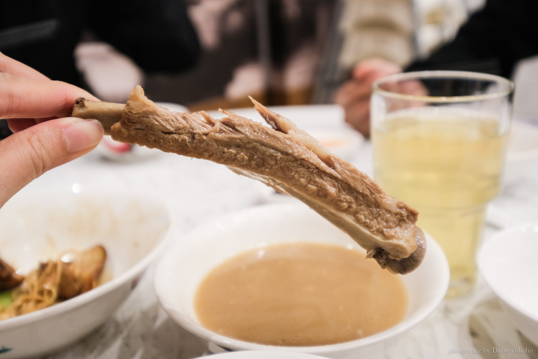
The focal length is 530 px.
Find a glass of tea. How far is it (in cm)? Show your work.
Pixel: (443, 155)
Edge pixels: (430, 71), (464, 292)
Size in pixels = √((464 − 430)² + (292 − 71)²) = 224 px
Real size ≈ 11.7 cm
Distance from the camera = focal length × real size / size in pixels = 530 × 11.7 / 224 = 27.7 cm
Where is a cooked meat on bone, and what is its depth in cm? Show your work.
Pixel: (279, 169)
Edge pixels: (80, 99), (422, 234)
Size in pixels = √((422 − 80)² + (234 − 99)²) = 368 px
Real size ≈ 14.4 cm
Distance from the camera = focal length × real size / size in pixels = 530 × 14.4 / 368 = 20.7 cm
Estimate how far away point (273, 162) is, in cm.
20.7
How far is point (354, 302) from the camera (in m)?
0.246
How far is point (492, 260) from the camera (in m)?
0.249
